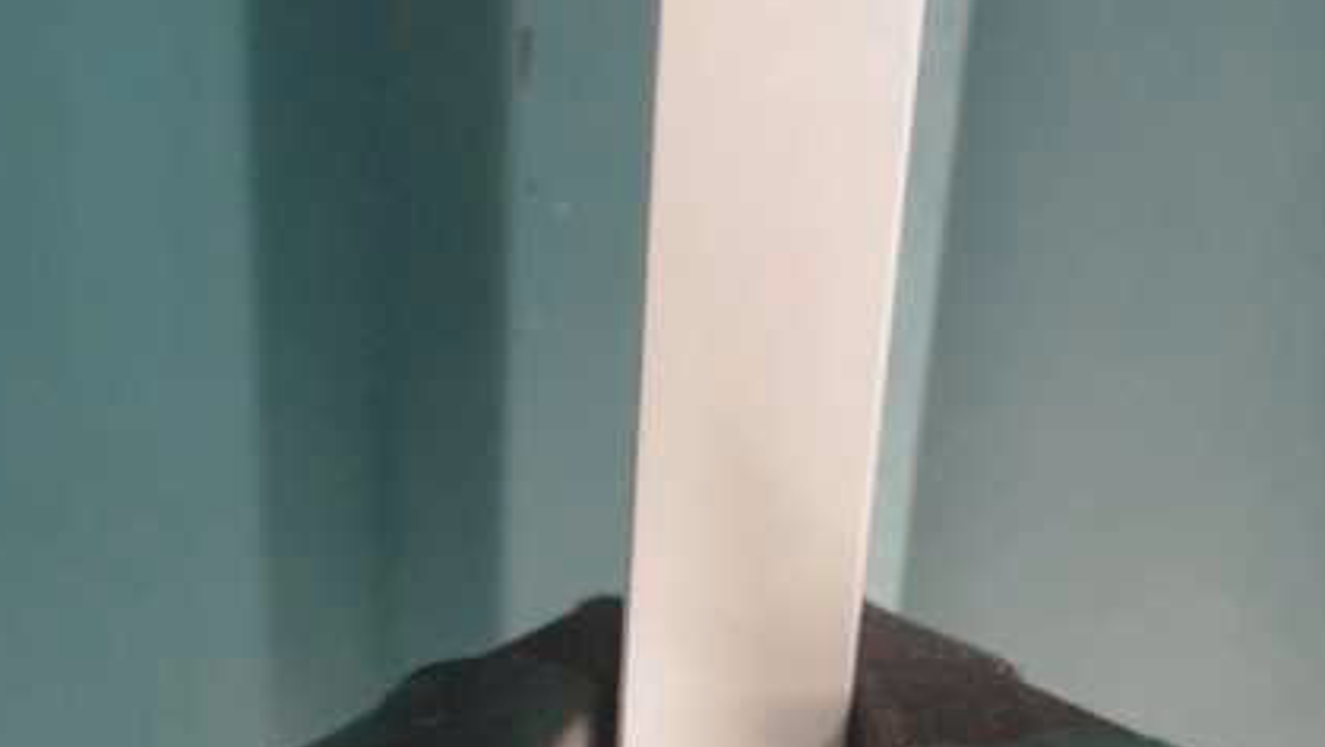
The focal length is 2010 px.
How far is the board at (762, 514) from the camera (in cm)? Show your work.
Actual size ~ 1.5 cm
Edges: (633, 507), (870, 521)
Size in the image = sqrt((870 - 633)**2 + (521 - 507)**2) = 237 px
Distance from the camera = focal length * actual size / size in the image = 2010 * 1.5 / 237 = 12.7 cm
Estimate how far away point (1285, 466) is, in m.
0.247
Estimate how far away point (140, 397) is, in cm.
24.4
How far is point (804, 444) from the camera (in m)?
0.126
